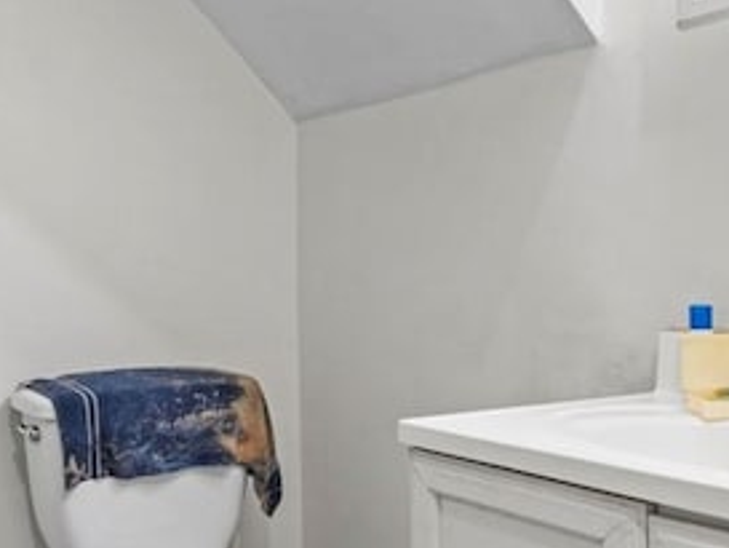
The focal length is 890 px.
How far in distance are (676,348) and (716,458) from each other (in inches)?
8.8

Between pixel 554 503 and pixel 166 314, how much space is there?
1.27m

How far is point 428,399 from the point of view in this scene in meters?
1.78

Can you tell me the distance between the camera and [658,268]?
1378 millimetres

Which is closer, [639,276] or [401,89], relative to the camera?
[639,276]

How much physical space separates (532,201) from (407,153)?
1.14 ft

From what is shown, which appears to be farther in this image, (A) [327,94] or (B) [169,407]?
(A) [327,94]

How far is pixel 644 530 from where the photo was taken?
809 millimetres

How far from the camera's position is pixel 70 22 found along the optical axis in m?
1.88

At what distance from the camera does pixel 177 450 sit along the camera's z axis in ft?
5.53

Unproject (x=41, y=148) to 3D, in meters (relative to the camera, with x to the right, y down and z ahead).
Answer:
(-0.68, -0.26, 1.82)

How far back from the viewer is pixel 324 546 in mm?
2060

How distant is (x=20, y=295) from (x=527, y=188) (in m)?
1.03

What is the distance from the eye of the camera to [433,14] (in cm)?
165

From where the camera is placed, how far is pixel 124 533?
5.34 ft

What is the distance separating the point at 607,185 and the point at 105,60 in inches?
43.6

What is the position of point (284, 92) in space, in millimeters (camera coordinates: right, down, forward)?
(-195, -429, 2112)

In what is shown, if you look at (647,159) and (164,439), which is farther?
(164,439)

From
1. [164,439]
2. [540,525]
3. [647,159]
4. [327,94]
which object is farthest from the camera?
[327,94]

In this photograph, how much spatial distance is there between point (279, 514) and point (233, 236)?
0.68 m

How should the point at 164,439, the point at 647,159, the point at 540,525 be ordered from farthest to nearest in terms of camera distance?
1. the point at 164,439
2. the point at 647,159
3. the point at 540,525

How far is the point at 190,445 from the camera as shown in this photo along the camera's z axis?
171 cm

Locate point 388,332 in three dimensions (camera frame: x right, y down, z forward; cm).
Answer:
(5, 12, 187)
